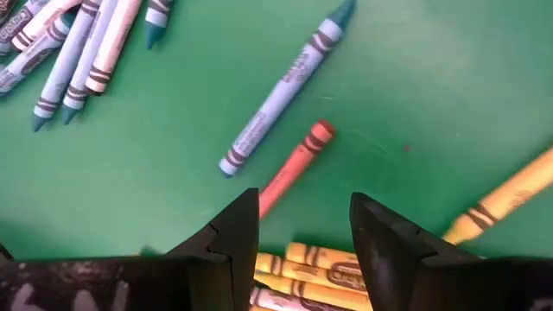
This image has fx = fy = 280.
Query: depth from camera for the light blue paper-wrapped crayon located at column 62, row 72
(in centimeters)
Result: 14.5
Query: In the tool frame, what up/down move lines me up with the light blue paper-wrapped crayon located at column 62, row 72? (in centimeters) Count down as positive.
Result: -4.6
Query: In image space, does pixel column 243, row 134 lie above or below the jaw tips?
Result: above
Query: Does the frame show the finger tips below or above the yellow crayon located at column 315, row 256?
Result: above
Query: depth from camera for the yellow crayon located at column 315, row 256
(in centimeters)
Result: 12.4
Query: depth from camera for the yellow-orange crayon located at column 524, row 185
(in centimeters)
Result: 9.6
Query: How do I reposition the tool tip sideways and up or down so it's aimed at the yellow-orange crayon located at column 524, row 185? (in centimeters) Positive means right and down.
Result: [+7.4, -1.2]
